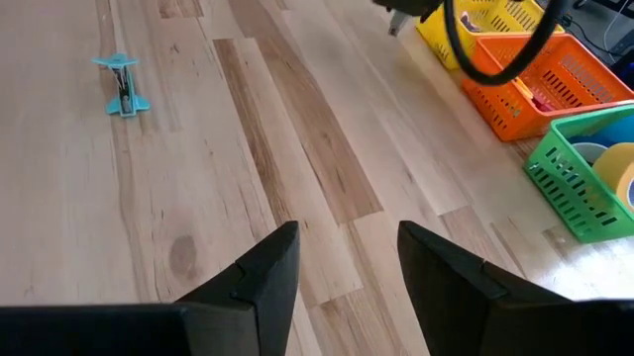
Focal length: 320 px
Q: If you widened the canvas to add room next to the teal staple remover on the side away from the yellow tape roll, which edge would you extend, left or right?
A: left
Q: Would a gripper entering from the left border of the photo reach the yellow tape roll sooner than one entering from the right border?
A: no
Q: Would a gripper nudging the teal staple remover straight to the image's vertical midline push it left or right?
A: right
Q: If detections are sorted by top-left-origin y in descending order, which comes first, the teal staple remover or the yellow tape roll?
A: the yellow tape roll
